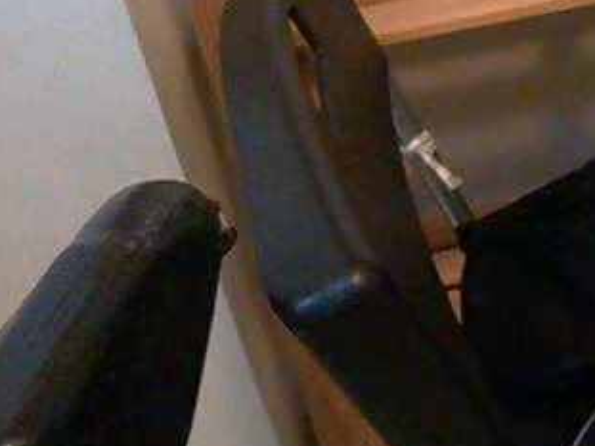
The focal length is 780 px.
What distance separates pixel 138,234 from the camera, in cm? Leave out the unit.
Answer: 8.5
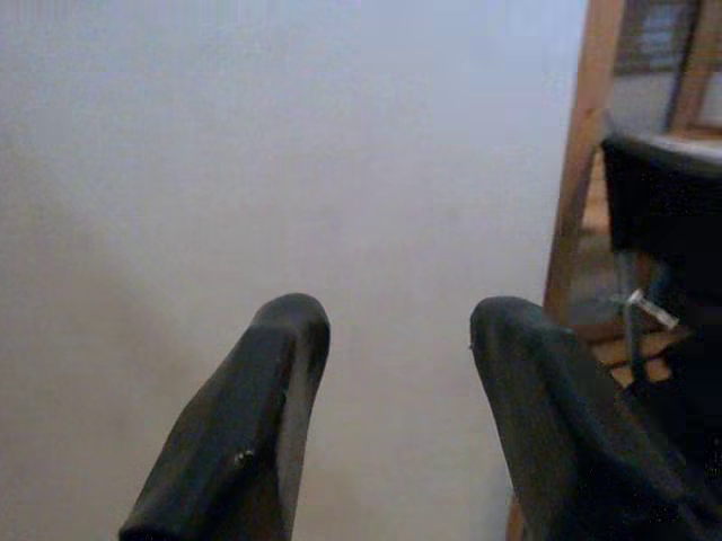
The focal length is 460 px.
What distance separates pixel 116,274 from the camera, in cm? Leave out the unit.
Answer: 34.9
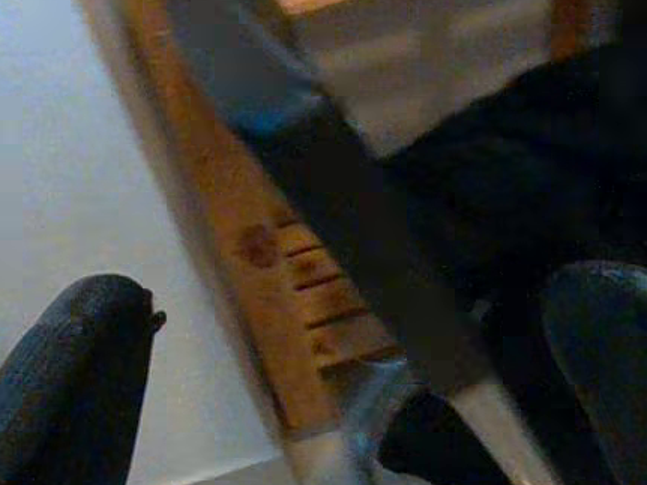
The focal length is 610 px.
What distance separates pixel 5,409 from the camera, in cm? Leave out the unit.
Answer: 6.4
